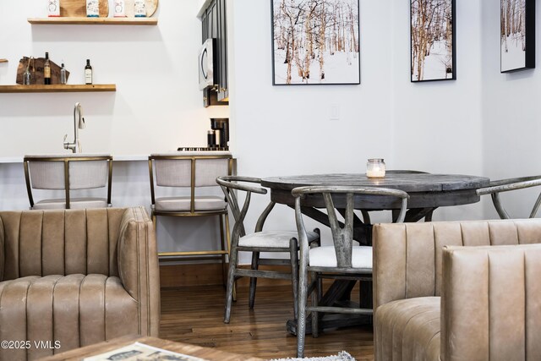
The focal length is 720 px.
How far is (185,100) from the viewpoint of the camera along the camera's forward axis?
7.05 meters

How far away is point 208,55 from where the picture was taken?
5.92 meters

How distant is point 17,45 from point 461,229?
5.41m

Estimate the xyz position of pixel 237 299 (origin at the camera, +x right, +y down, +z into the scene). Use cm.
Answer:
(-21, 77, 461)

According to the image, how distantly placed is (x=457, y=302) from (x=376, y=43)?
131 inches

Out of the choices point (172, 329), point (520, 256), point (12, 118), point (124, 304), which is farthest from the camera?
point (12, 118)

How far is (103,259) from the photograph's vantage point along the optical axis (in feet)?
10.8

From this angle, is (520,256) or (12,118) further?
(12,118)

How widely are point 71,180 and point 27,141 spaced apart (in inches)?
107

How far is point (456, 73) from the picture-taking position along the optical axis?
15.3 feet

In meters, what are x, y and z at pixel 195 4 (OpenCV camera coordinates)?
(-0.73, -1.71, 6.98)

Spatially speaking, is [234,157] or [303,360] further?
[234,157]

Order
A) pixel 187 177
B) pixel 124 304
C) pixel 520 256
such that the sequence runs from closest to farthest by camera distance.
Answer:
pixel 520 256 → pixel 124 304 → pixel 187 177

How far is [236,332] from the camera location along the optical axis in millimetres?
3811

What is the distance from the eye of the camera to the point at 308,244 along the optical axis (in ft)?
11.3

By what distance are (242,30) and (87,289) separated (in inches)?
99.8

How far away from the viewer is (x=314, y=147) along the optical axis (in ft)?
16.4

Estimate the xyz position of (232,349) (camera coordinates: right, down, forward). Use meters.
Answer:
(-0.18, 0.82, 3.49)

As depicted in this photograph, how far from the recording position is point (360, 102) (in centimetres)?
500

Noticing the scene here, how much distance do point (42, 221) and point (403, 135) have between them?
2.63 m

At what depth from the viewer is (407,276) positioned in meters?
2.57

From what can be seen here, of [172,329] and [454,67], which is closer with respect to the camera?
[172,329]

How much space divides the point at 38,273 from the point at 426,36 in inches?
115
